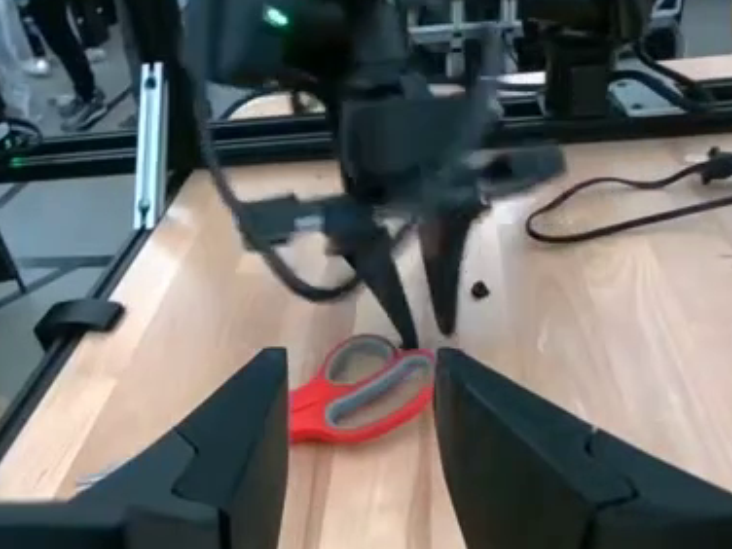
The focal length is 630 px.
Question: How far is the scissors at (357, 392) from my fingertips? Answer in centimeters. Digits only.
Answer: 23.1

